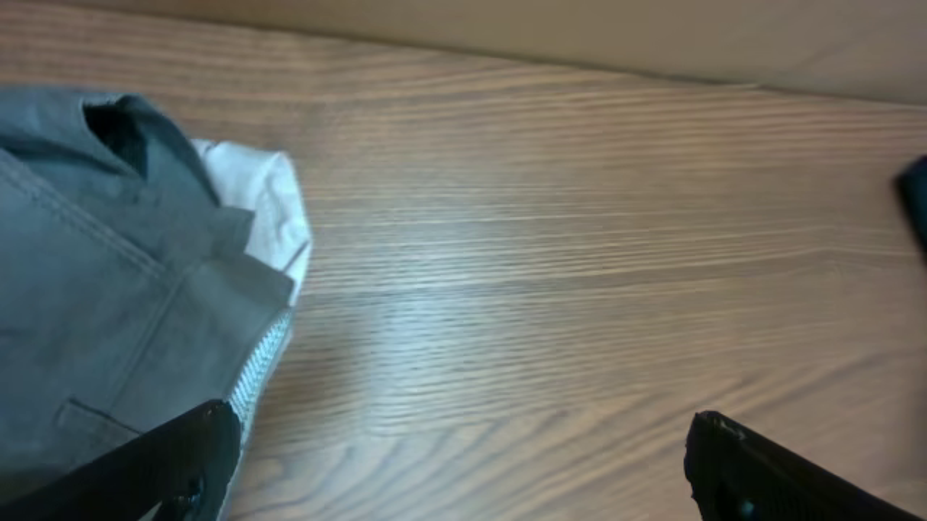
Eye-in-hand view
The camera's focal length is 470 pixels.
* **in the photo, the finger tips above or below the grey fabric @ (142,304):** below
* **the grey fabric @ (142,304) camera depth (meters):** 0.164
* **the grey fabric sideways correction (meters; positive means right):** -0.113
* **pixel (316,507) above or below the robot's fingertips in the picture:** below
